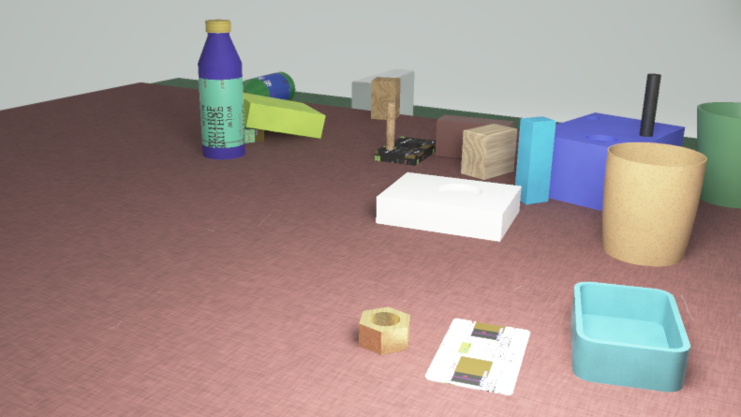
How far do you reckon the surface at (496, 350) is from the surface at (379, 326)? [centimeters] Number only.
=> 8.0
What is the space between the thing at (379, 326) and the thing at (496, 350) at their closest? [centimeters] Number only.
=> 2.0
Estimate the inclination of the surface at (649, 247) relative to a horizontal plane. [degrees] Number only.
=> 84
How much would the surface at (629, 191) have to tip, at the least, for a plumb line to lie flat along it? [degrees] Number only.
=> 2
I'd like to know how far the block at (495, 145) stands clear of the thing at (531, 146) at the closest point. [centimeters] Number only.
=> 6.9
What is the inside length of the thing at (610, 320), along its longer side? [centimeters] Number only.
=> 8.4
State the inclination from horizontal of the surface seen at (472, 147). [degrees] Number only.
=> 90
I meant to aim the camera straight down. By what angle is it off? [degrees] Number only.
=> 71
